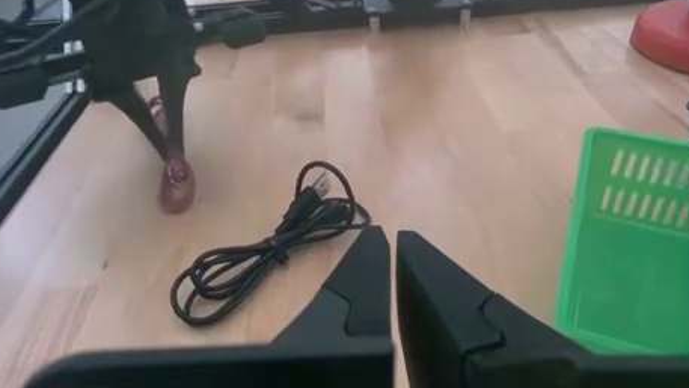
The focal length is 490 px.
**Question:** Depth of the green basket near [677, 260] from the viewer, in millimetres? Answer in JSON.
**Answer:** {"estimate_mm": 271}

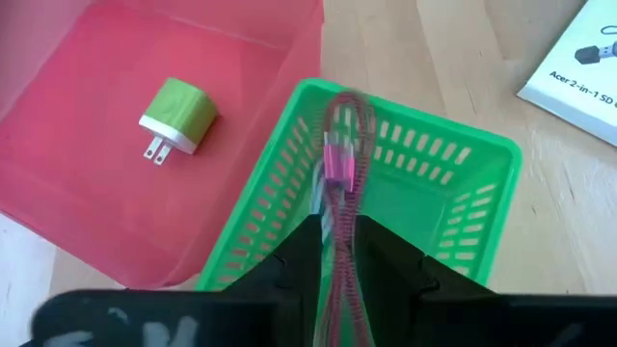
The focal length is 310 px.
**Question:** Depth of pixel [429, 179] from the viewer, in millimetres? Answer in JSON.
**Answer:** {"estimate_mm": 187}

